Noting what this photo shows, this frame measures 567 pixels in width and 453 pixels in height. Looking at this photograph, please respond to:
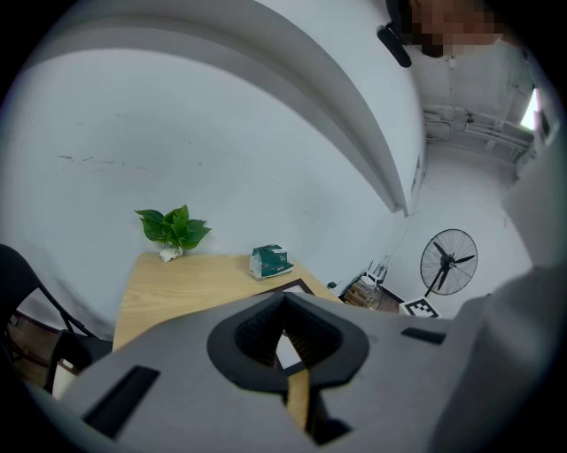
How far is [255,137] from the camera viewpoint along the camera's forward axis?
0.394 meters

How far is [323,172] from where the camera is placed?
0.616 meters

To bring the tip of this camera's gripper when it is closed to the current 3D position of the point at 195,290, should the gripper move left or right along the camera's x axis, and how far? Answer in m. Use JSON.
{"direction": "left", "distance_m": 0.236}

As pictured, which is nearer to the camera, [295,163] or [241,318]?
[241,318]

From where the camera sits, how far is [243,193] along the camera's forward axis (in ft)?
1.467

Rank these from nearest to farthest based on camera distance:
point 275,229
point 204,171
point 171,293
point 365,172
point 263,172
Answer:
point 171,293
point 204,171
point 263,172
point 275,229
point 365,172

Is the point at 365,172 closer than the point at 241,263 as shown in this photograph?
No

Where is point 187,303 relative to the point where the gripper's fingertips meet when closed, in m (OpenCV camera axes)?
(-0.231, 0.126, 0.133)

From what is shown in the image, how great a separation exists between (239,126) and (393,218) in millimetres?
2355

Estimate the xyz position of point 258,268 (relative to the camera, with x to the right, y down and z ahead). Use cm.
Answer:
(-8.0, 13.2, 40.2)

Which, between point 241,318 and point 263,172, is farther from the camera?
point 263,172

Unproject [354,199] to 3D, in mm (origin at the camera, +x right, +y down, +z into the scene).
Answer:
(496, -188, 866)

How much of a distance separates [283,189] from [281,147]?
0.541ft

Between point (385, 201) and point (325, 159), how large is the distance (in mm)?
1168

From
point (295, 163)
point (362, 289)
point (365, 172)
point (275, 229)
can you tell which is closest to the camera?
point (295, 163)

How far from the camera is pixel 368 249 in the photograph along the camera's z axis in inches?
59.29

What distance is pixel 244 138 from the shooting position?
376 millimetres

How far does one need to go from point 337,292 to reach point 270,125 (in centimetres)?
169.1

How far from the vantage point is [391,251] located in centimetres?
217.5

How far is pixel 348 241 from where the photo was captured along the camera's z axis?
1.045 m

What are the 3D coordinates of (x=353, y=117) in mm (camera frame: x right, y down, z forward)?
(339, -537, 505)

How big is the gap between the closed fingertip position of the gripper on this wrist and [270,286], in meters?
0.335

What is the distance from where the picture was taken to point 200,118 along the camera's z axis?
28.4 cm

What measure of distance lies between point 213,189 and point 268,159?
0.220m

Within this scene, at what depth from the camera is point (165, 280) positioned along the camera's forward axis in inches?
10.52

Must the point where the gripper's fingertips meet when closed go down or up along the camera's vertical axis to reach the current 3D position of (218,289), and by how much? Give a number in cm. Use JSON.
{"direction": "down", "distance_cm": 12.0}

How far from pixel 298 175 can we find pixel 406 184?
1.386 metres
